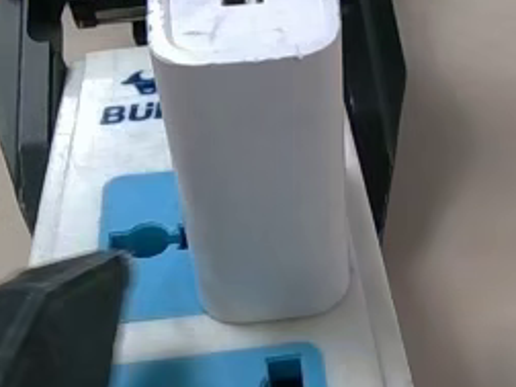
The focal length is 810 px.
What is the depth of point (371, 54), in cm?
18.3
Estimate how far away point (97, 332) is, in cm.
9.3
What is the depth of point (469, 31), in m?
0.234
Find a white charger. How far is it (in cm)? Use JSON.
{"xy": [246, 48], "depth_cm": 10.0}
